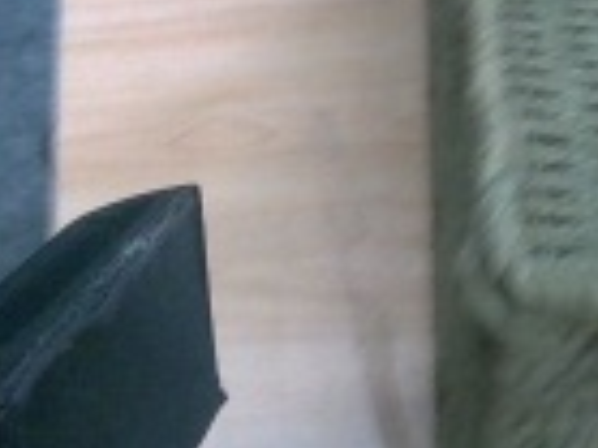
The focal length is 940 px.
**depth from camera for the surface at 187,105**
309 mm

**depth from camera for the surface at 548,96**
293 mm

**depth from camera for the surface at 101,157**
298 mm

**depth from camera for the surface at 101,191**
289 mm

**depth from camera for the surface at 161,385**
92 mm

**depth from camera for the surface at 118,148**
299 mm

